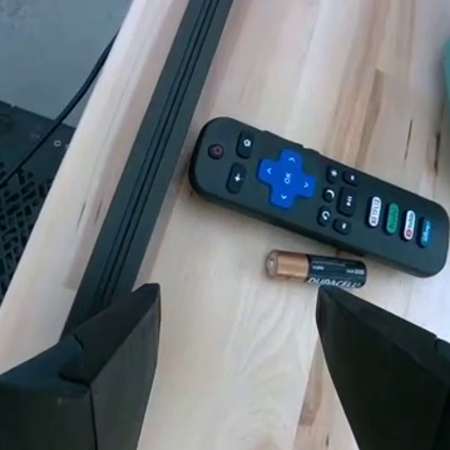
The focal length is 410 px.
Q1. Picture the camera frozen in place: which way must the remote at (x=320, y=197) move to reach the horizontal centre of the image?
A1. left

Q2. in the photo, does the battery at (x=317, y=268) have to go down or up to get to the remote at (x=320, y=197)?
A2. up

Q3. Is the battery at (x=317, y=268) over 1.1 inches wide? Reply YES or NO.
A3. NO

